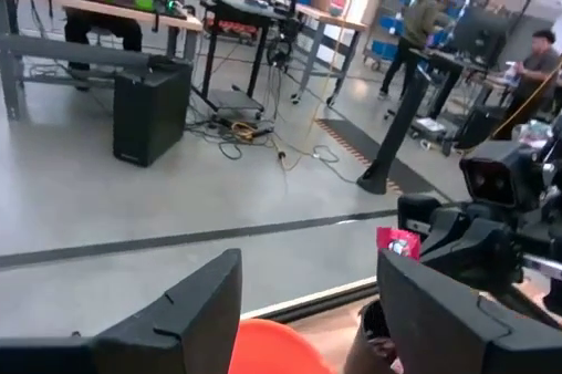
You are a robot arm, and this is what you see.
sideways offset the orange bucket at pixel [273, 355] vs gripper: Left by 1.7cm
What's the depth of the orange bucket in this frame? 44.7cm
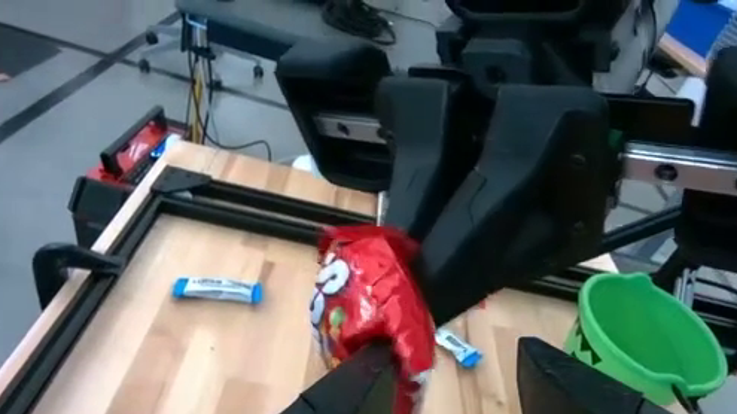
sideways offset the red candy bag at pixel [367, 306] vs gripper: Left by 2.0cm
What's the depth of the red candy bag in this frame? 10.2cm
